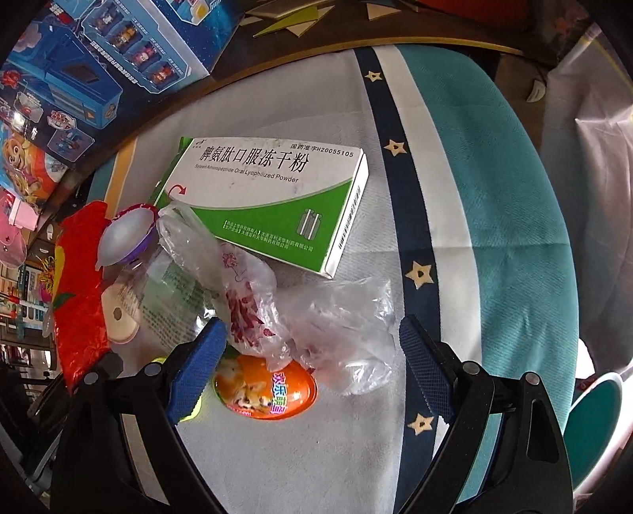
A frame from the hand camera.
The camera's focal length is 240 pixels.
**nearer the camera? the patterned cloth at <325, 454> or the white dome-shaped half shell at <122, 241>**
the patterned cloth

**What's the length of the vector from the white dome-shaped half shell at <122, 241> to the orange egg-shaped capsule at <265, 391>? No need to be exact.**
15cm

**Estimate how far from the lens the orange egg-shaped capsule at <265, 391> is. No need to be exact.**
12cm

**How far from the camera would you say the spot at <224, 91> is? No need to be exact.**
21cm

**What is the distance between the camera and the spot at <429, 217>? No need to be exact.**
13cm

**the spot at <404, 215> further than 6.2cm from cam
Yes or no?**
yes

